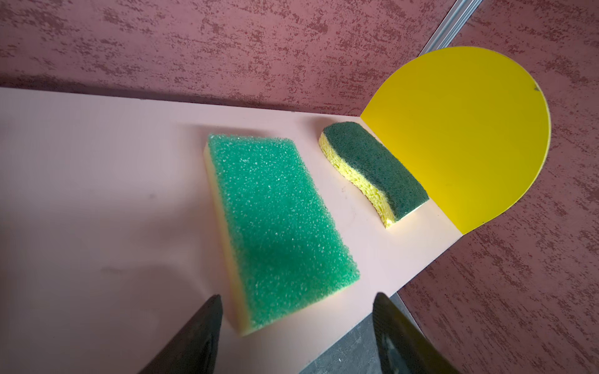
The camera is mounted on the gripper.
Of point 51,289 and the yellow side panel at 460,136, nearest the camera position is point 51,289.
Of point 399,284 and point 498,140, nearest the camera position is point 399,284.
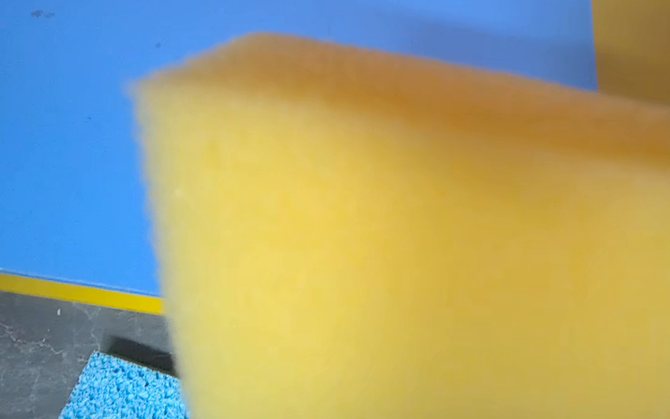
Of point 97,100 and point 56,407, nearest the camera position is point 97,100.
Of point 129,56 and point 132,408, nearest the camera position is point 129,56.
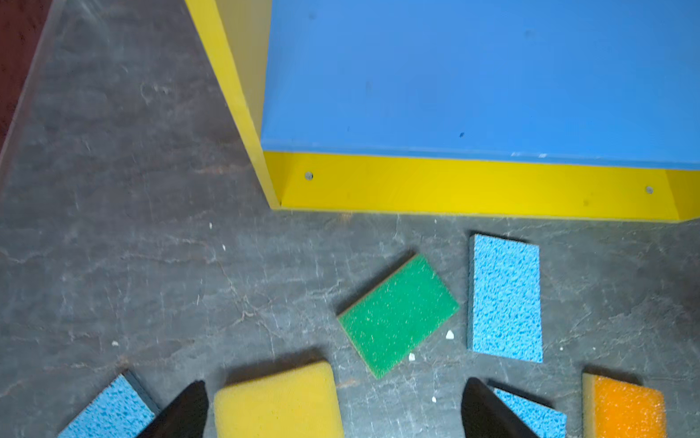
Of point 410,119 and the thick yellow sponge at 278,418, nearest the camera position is point 410,119.
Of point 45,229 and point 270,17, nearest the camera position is point 270,17.
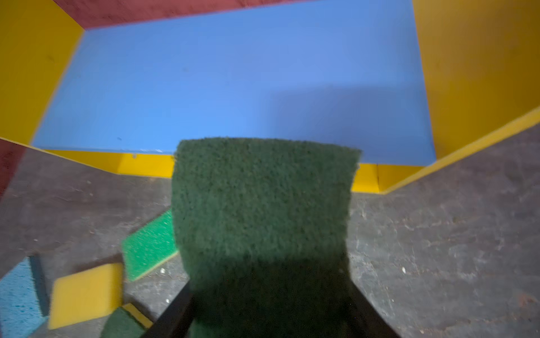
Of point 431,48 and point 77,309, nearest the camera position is point 431,48.
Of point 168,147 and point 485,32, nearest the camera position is point 485,32.
